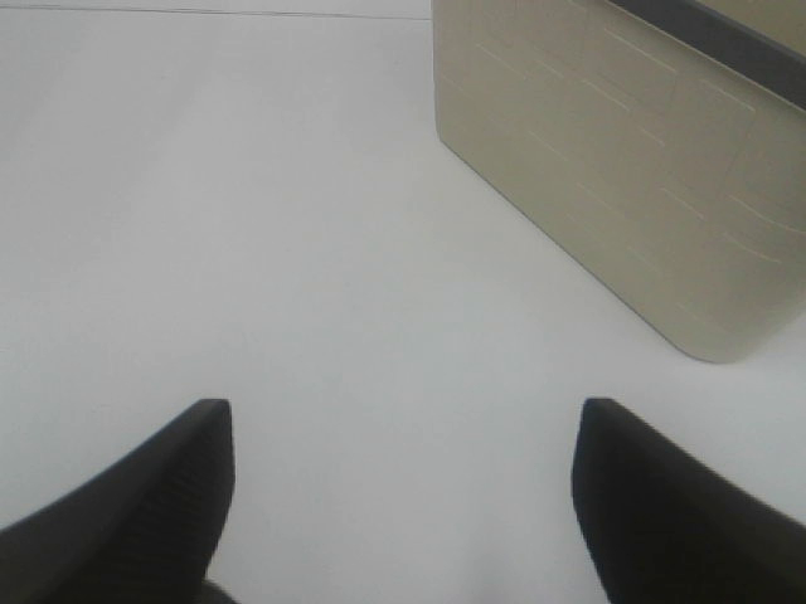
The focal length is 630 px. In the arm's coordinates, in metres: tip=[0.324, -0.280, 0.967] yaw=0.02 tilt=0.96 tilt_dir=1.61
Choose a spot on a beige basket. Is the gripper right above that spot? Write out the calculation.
Beige basket: at (617, 165)
Going straight down, the gripper lands: below the image
Error right in the image ≈ 0.127 m
Error up in the image ≈ 0.222 m
Image right, in the arm's axes = (cos(yaw), sin(yaw)) = (cos(0.02), sin(0.02)) = (1.000, 0.020)
Image up, in the arm's axes = (-sin(yaw), cos(yaw)) = (-0.020, 1.000)
Move = error right · image right + error up · image up = 0.127 · (1.000, 0.020) + 0.222 · (-0.020, 1.000) = (0.123, 0.225) m
New position = tip + move = (0.324, -0.280) + (0.123, 0.225) = (0.447, -0.055) m
Distance to move = √(0.123² + 0.225²) = 0.256 m
Lined up (within 0.02 m)? 0.256 ≥ 0.02, so no
